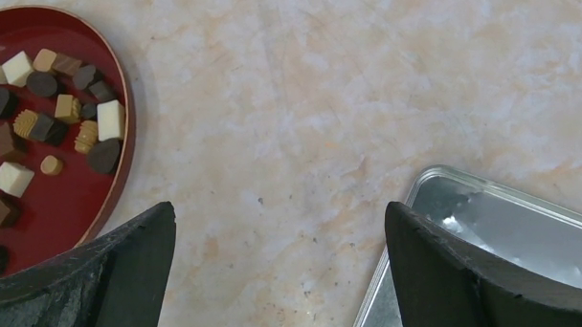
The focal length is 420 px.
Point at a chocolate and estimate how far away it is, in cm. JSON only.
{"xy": [12, 178], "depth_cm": 38.4}
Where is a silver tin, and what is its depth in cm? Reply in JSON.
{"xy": [547, 247], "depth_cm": 29.5}
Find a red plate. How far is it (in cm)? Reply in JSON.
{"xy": [67, 199], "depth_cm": 38.3}
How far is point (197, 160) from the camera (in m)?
0.372
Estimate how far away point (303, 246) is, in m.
0.333
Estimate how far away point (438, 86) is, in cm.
34.6
